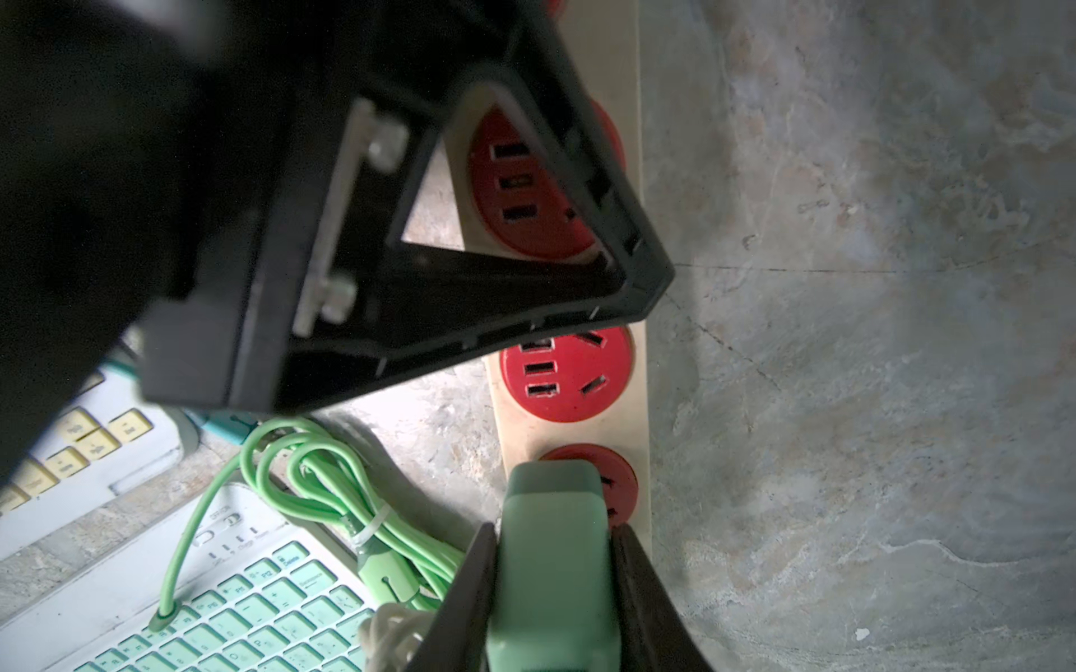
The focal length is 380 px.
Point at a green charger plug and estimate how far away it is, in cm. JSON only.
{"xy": [555, 628], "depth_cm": 7.0}
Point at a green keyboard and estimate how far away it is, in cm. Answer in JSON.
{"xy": [278, 619], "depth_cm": 17.3}
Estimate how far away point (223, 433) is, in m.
0.141
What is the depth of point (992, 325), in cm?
13.9
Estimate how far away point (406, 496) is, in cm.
15.6
